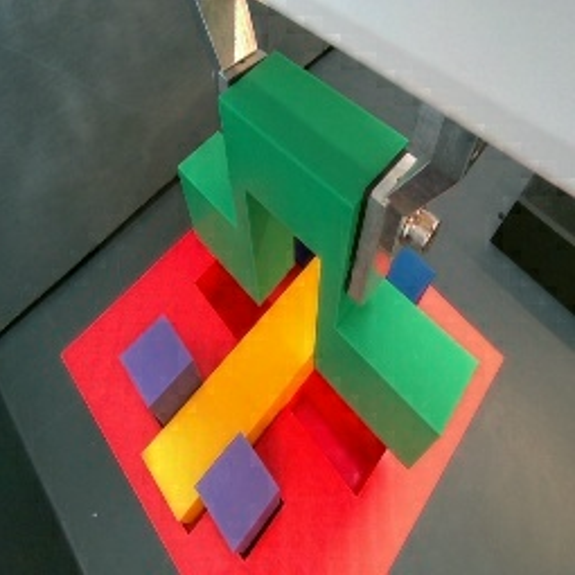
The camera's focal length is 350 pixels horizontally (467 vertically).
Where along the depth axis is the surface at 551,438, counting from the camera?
About 29.1 cm.
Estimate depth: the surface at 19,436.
About 27.9 cm.
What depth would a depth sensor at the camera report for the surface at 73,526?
It's roughly 25.7 cm from the lens.
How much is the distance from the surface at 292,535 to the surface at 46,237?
Approximately 28.8 cm.
